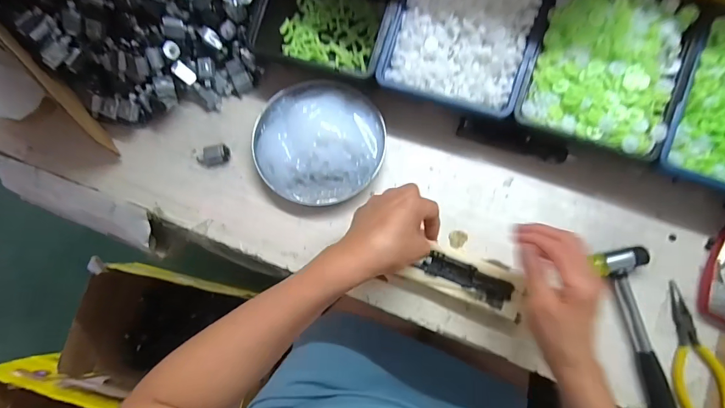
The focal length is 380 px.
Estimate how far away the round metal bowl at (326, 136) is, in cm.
43.3
